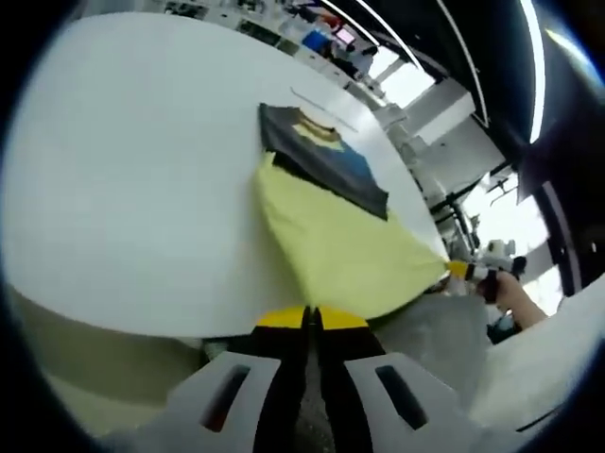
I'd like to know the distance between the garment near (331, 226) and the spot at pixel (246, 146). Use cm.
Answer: 17.1 centimeters
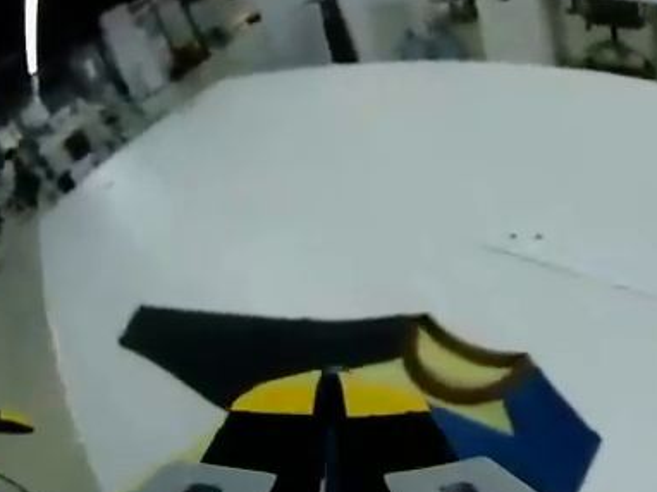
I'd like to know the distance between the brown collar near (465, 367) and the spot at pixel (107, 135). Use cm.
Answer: 565.3 centimeters
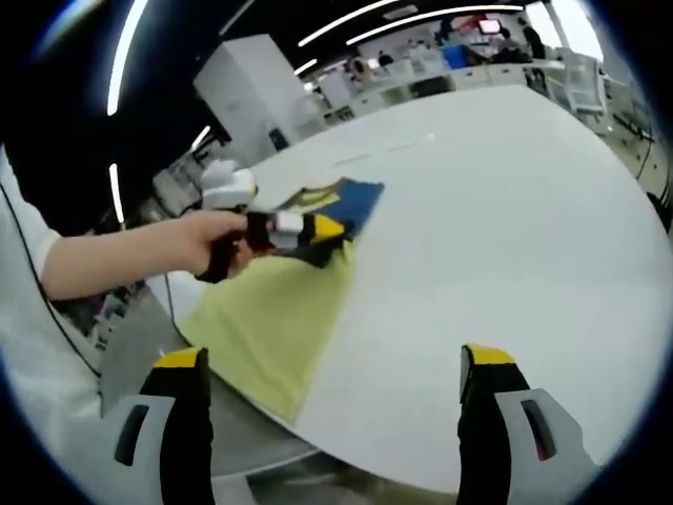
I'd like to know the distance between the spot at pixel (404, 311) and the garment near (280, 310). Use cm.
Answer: 16.7 centimeters
